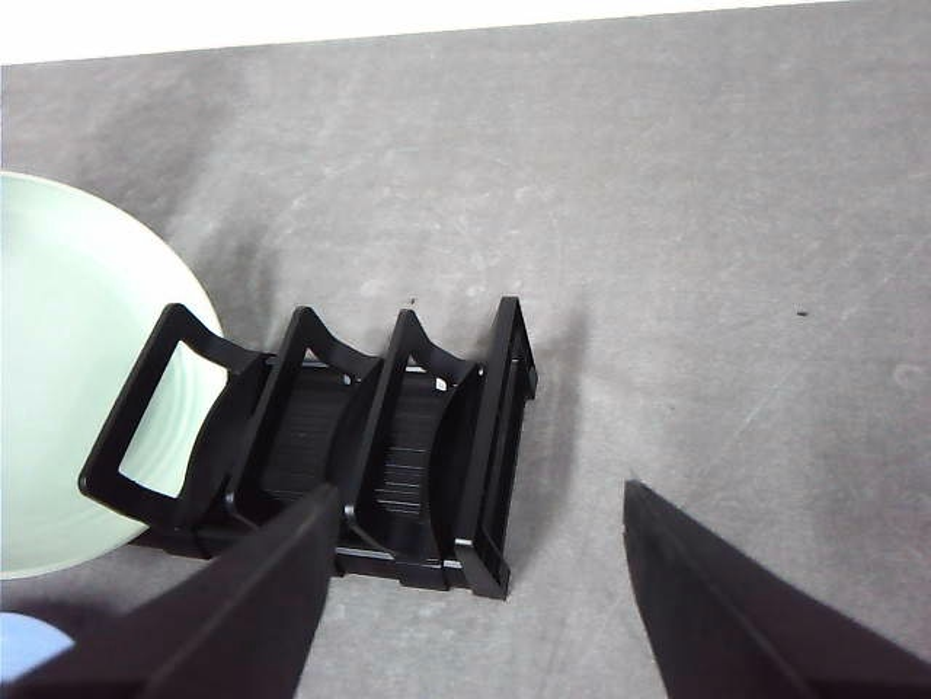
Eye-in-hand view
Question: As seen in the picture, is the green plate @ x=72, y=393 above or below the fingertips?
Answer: above

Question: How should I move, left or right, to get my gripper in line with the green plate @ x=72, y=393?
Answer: left

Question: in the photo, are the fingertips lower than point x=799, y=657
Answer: no

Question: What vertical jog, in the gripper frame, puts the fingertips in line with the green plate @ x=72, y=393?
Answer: 8cm down

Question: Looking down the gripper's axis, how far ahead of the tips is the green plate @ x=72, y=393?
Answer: 23cm

